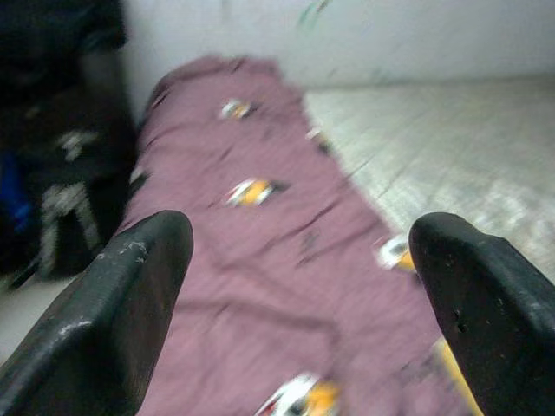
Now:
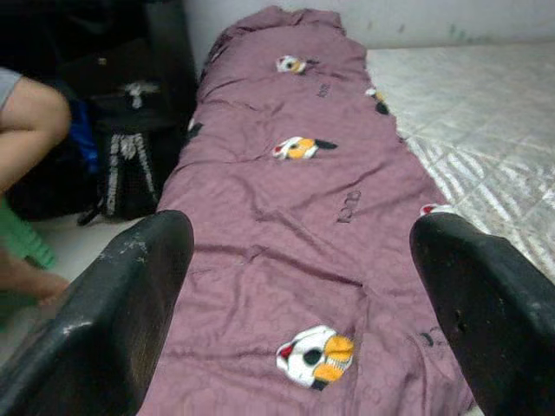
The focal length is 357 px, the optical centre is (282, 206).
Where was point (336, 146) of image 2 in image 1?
[287, 187]
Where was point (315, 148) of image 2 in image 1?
[267, 191]
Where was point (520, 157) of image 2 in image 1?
[453, 184]
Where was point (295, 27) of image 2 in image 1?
[234, 73]
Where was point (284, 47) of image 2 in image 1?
[225, 92]
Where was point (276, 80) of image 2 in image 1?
[221, 124]
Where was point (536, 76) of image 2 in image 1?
[451, 113]
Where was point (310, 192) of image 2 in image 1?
[269, 236]
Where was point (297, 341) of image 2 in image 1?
[280, 394]
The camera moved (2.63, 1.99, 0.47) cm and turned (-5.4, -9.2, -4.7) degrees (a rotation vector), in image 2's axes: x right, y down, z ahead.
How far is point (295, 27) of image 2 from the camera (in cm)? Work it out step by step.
Match in image 1: (234, 73)
Lens distortion: small
With the camera's turn undone = (234, 73) rotated by (5.4, 9.2, 4.7) degrees = (304, 33)
Shift in x = 304 - 295 = 9 px, too small to triangulate
Depth by eye ≈ 116.9 cm
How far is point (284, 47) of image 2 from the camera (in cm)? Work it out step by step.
Match in image 1: (225, 92)
Lens distortion: small
With the camera's turn undone = (225, 92) rotated by (5.4, 9.2, 4.7) degrees = (293, 53)
Shift in x = 293 - 284 = 9 px, too small to triangulate
Depth by eye ≈ 110.3 cm
